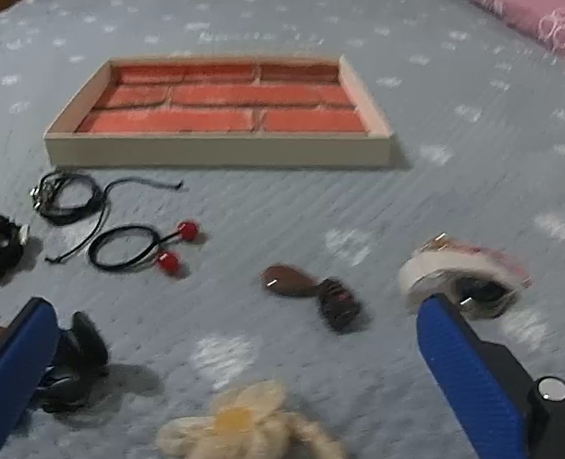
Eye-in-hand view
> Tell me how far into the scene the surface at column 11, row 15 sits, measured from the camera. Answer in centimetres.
Approximately 99 centimetres
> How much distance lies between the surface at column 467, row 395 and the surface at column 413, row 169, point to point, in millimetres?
Approximately 345 millimetres
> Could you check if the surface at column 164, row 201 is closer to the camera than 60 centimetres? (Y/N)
Y
